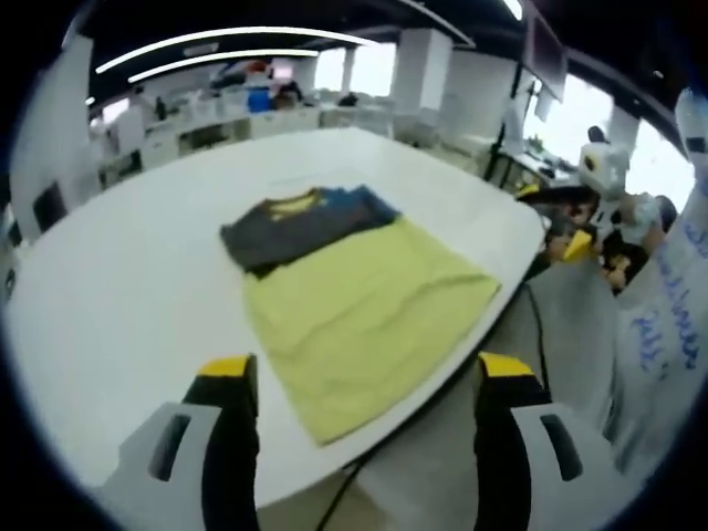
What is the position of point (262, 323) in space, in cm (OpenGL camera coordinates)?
(-12.3, -7.8, -26.1)

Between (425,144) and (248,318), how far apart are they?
11.937 ft

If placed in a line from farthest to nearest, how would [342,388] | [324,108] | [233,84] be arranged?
[233,84]
[324,108]
[342,388]

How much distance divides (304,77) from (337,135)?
5378 mm

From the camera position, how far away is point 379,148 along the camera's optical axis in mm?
930

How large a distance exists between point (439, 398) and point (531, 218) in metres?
0.68

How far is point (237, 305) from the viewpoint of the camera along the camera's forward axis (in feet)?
0.91

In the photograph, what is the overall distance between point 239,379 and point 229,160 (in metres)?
0.85

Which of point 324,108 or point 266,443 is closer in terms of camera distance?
point 266,443

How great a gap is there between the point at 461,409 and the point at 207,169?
2.971 ft

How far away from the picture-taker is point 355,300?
31.0 centimetres

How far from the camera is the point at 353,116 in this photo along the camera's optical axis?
234.0 centimetres

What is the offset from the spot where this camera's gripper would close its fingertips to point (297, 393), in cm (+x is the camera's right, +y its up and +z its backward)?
(-6.5, -8.7, -8.2)

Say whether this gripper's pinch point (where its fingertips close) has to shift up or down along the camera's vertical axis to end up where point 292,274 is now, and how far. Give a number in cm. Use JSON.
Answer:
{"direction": "up", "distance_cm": 2.8}

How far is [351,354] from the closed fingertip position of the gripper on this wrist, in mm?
139

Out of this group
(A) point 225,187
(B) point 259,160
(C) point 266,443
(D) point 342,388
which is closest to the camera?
(C) point 266,443

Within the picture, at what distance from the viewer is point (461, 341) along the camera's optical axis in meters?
0.28

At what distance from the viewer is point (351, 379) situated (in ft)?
0.74

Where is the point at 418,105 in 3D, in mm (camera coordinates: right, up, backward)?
(998, 2770, -3506)

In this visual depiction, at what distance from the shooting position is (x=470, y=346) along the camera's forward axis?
27.4 cm

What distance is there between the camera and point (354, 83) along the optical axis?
4628 millimetres

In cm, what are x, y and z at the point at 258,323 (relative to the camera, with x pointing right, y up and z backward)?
(-12.9, -7.9, -26.0)

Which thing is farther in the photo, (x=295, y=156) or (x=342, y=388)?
(x=295, y=156)

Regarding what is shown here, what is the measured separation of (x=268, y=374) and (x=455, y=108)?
541.0 cm

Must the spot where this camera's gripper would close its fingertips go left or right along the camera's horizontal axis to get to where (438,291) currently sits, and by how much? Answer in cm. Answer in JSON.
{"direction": "right", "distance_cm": 11.6}

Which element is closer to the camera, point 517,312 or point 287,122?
point 517,312

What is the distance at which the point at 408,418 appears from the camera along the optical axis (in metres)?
0.21
